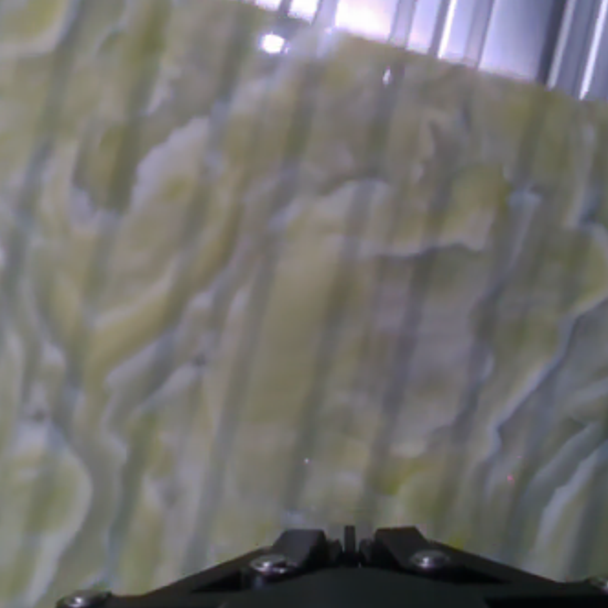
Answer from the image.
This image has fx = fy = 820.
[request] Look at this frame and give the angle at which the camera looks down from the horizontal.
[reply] 87 degrees
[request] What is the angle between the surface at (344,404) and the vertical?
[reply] 90 degrees
